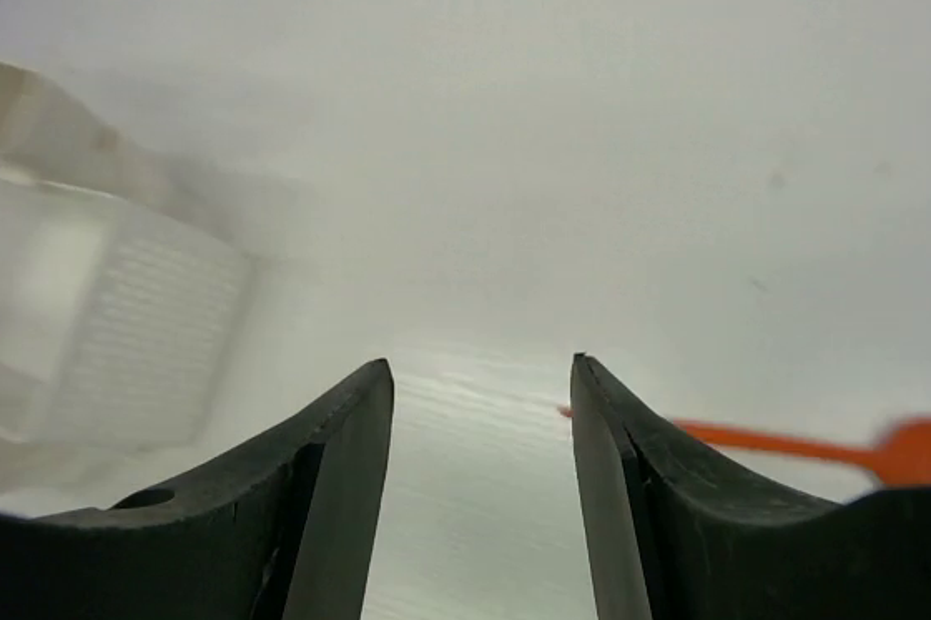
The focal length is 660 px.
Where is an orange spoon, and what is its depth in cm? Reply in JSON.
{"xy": [926, 449], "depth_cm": 24.5}
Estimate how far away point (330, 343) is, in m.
0.346
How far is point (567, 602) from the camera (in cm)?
28.1
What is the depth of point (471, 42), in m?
0.360
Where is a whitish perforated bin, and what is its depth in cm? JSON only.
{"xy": [103, 301], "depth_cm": 31.0}
